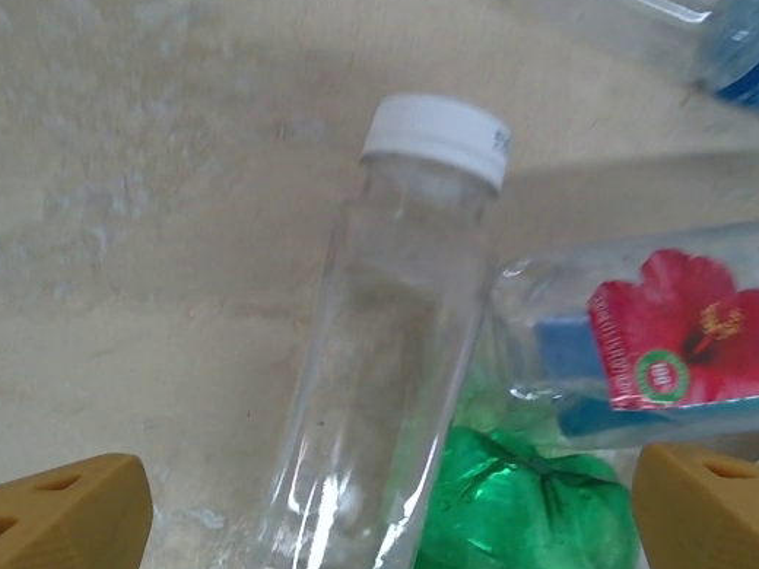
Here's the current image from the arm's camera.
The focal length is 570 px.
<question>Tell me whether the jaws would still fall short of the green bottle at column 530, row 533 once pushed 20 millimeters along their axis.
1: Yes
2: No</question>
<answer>1</answer>
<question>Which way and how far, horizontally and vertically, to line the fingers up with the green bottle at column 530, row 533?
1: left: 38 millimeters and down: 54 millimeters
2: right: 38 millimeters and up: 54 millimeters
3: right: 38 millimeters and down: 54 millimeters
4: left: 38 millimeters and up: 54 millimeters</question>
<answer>3</answer>
